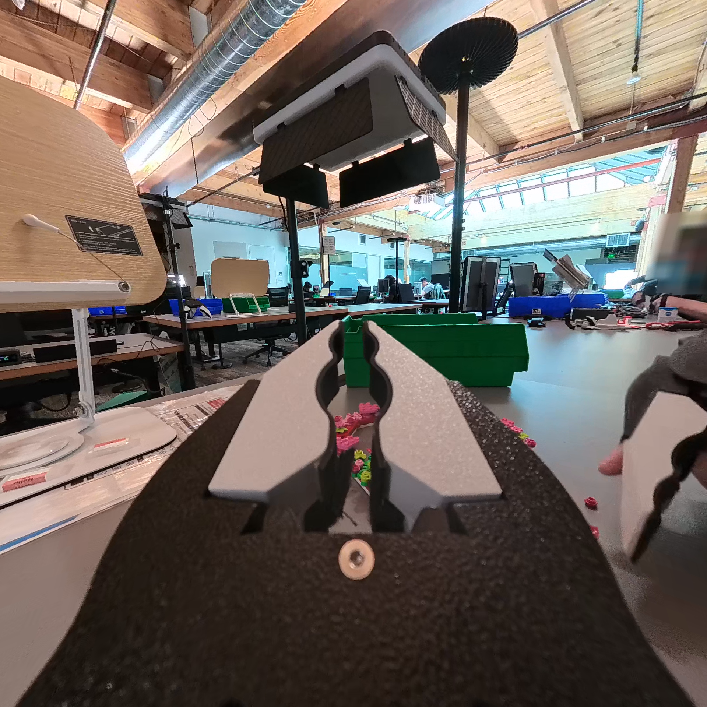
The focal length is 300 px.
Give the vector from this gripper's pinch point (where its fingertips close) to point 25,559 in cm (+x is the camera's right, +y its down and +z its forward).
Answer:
(-20.2, 14.3, 3.1)

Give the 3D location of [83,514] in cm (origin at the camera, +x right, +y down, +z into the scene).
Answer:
(-20.0, 11.9, 21.9)

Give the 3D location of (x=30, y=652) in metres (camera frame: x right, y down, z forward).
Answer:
(-0.147, 0.137, 0.135)

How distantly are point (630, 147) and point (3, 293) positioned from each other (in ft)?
22.34

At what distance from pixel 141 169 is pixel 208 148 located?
206.0cm

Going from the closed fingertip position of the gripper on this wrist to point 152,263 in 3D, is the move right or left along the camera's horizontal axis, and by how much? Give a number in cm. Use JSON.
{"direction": "left", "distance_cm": 26.7}

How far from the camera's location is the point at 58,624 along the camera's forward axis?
147 millimetres

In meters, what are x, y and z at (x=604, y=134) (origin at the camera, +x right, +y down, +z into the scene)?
(3.876, -3.380, 4.588)

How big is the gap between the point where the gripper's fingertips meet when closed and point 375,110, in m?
0.46

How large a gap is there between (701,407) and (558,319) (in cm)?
160.7

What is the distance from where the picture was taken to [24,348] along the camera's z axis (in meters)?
1.35

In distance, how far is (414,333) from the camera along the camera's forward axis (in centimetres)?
45.3

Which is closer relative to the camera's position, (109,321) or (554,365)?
(554,365)

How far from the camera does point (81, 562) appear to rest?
0.18 m

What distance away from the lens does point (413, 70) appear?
396 mm

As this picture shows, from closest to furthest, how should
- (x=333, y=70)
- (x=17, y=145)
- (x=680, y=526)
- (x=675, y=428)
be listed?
1. (x=675, y=428)
2. (x=680, y=526)
3. (x=17, y=145)
4. (x=333, y=70)

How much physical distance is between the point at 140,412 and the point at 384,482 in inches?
17.16

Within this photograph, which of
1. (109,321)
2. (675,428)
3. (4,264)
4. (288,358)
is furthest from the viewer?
(109,321)

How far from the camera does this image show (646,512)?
15.1 cm

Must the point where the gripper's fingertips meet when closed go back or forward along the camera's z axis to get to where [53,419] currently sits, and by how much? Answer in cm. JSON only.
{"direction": "forward", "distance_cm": 179.1}

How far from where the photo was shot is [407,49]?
1.91 meters

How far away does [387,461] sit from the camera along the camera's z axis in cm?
7.0

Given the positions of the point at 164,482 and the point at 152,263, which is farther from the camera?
the point at 152,263

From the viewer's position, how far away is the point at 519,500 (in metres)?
0.06

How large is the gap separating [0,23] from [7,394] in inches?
153.53

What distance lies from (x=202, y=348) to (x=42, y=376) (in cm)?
374.3
